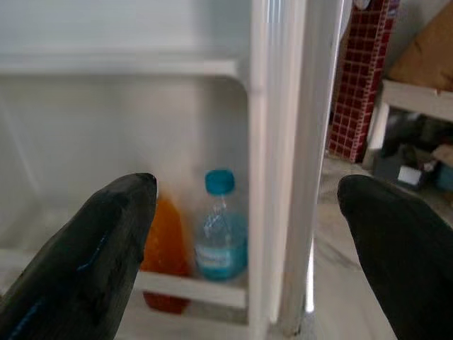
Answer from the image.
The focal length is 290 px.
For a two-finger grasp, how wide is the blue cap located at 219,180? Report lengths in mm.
Around 26 mm
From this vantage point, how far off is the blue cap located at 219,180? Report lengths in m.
Around 0.258 m
